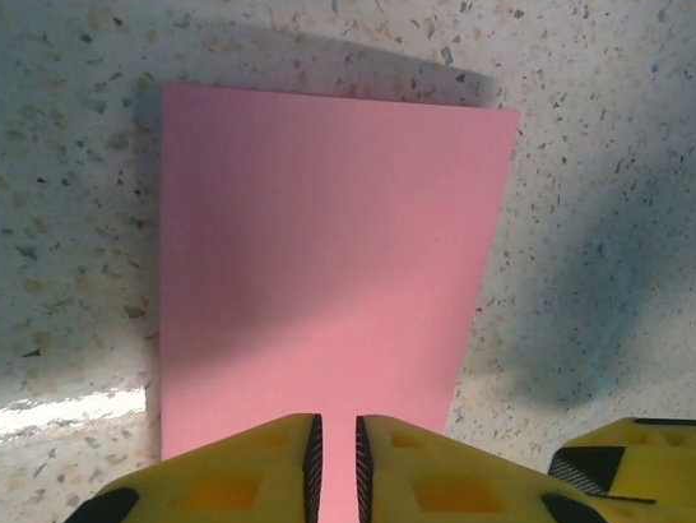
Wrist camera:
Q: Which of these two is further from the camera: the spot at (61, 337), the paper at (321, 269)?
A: My answer is the paper at (321, 269).
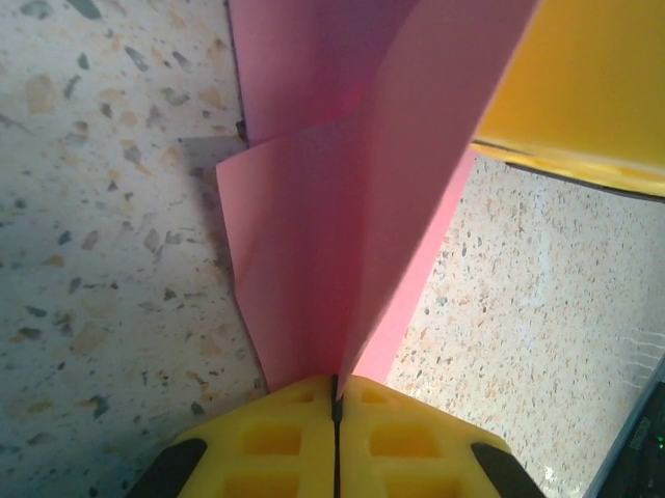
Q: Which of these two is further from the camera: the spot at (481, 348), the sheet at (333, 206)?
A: My answer is the spot at (481, 348).
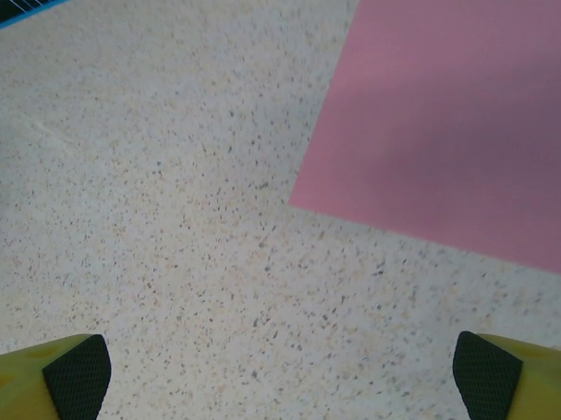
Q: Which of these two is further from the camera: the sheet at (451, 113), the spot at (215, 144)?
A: My answer is the spot at (215, 144).
